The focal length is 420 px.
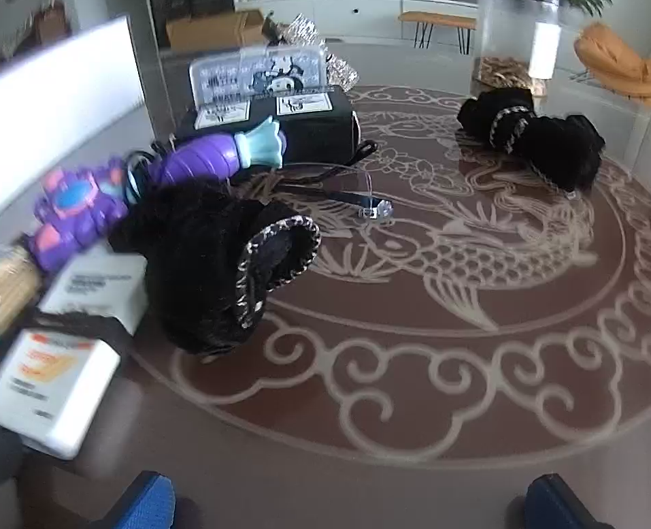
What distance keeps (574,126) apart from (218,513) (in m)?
0.254

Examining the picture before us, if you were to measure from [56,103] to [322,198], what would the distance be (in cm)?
28.7

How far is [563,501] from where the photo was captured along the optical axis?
72 mm

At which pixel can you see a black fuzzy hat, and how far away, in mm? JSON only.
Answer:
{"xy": [224, 256], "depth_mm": 116}

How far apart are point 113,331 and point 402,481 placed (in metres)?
0.100

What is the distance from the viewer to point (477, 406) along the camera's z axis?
10.9 centimetres

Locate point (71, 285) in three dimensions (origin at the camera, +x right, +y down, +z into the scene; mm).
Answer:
(-98, 3, 141)

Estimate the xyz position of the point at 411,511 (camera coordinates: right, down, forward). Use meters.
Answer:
(0.021, 0.060, 0.088)

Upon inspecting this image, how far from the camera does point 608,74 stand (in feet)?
4.641

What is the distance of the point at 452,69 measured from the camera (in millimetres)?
375

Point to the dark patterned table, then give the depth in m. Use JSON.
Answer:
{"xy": [476, 406], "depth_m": 0.109}

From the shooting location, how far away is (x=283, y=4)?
2560 millimetres

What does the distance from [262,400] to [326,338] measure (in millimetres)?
29

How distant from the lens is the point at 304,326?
136 millimetres

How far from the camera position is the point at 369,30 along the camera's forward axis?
8.125ft

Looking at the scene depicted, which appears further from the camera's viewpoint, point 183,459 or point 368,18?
point 368,18

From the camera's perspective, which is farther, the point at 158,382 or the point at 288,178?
the point at 288,178

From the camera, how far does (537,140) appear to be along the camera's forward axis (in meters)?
0.218
